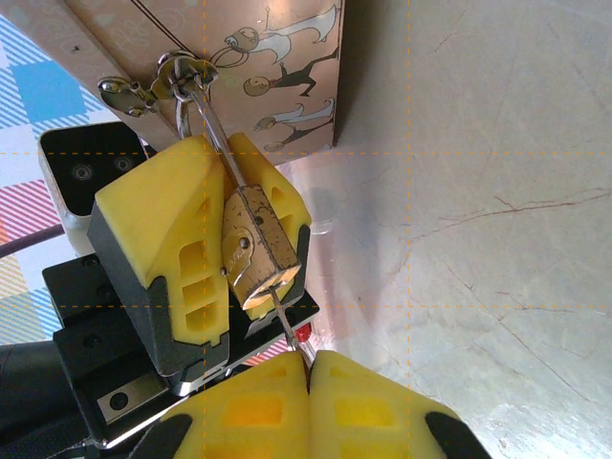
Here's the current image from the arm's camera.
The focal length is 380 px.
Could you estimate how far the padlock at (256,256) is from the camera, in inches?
Around 3.8 inches
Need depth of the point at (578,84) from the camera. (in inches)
Around 3.0 inches
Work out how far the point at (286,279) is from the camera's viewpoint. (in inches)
Around 4.1 inches
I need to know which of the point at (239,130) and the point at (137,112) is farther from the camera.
The point at (239,130)
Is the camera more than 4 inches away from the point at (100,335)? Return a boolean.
True
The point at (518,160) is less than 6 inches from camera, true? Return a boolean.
True
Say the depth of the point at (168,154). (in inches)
Around 4.0 inches
